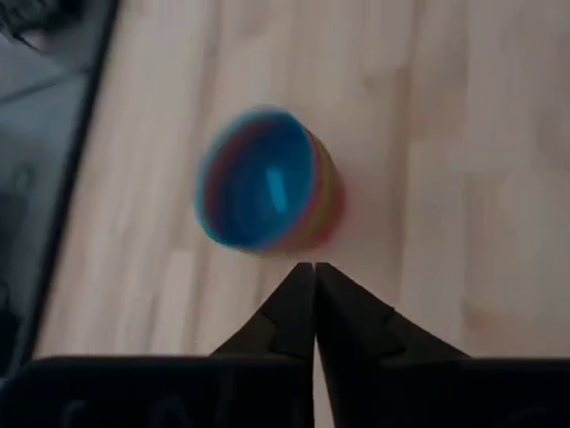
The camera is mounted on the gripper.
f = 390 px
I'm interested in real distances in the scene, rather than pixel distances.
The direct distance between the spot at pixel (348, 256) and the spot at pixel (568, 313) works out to 158 mm.
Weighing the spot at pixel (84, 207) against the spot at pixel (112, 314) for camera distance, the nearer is the spot at pixel (112, 314).
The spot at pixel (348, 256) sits 336 mm from the camera.
